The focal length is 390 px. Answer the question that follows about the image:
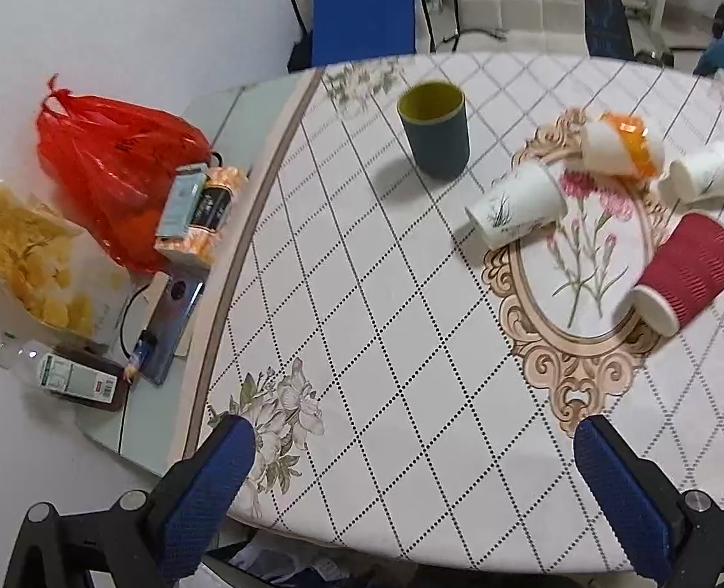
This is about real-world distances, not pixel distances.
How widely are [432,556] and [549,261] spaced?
32.5 centimetres

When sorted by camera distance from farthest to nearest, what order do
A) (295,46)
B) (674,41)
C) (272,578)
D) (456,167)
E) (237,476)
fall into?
1. (674,41)
2. (295,46)
3. (272,578)
4. (456,167)
5. (237,476)

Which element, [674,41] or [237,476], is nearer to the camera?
[237,476]

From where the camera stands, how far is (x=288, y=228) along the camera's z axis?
1.646ft

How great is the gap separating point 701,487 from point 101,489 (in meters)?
0.920

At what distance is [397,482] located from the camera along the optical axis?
1.137ft

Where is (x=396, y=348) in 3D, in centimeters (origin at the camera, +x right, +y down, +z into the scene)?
(3.5, 5.6, 39.8)

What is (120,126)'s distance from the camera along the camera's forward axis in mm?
455

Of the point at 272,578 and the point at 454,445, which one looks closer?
the point at 454,445

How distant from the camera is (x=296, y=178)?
0.532 m

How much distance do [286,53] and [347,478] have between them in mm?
1209

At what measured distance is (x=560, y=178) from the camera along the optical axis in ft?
1.337

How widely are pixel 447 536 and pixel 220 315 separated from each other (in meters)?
0.372

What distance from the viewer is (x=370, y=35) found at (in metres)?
0.923

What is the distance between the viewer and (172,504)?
0.236 ft

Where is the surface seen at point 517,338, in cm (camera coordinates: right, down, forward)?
(15.2, 4.4, 36.1)

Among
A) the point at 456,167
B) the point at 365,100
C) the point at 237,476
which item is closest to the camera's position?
the point at 237,476

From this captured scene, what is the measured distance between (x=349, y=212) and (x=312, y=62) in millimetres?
782

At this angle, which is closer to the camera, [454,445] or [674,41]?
[454,445]

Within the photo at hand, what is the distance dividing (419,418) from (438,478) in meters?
0.062

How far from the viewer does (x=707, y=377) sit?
275 mm

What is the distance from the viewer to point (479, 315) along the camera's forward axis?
38.2 cm

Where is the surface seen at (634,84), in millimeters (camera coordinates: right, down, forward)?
(402, -329, 425)
